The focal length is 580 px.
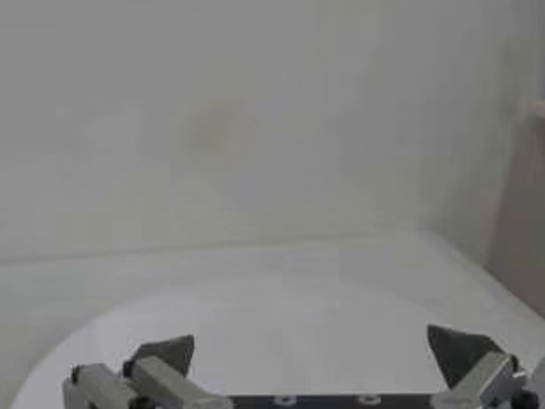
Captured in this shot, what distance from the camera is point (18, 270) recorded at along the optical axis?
0.646 meters

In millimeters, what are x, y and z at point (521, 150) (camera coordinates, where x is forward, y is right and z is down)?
(726, 315, -68)

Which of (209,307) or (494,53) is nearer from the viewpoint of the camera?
(209,307)

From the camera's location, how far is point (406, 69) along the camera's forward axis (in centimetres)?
67.7

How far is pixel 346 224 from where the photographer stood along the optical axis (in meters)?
0.718

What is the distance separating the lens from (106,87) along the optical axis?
633 mm

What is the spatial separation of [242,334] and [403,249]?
0.270 metres

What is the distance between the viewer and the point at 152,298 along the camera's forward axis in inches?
20.38

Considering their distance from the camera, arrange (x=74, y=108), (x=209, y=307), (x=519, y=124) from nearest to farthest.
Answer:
(x=209, y=307) < (x=74, y=108) < (x=519, y=124)

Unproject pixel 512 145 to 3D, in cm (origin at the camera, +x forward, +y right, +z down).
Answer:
(72.3, 30.2, -7.4)

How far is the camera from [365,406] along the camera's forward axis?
0.511 ft

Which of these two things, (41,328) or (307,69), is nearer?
(41,328)

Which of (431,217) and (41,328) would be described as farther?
(431,217)

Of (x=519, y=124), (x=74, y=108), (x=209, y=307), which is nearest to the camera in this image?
(x=209, y=307)

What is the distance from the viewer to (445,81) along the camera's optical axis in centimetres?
68.8

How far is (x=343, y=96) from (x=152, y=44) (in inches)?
8.68

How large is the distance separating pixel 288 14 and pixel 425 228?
0.313m

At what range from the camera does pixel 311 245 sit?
690mm

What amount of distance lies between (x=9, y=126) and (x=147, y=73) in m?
0.158

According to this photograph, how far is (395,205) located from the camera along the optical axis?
0.722 m

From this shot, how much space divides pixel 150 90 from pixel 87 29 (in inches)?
3.52

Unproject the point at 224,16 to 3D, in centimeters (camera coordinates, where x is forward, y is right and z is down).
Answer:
(63.1, -5.1, -20.3)

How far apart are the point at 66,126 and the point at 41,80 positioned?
0.053m
